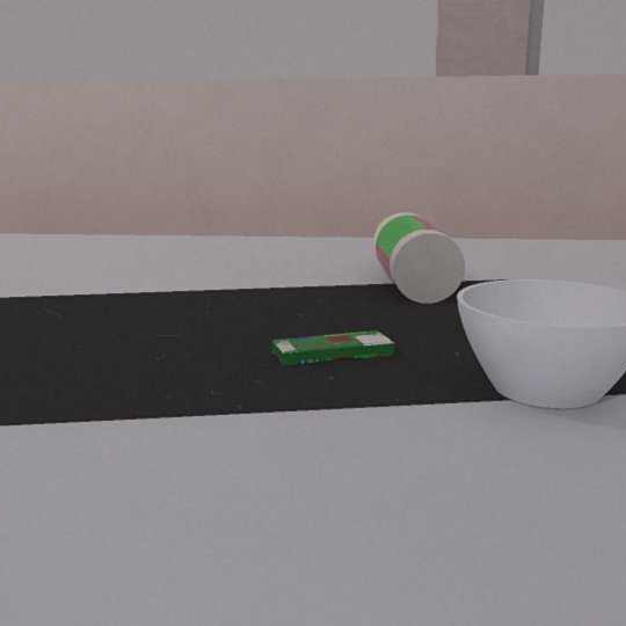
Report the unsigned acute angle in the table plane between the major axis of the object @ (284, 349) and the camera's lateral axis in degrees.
18°
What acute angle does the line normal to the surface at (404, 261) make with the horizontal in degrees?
0°
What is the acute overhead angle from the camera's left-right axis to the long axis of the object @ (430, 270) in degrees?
86°
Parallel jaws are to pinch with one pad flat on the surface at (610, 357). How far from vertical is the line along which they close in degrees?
68°
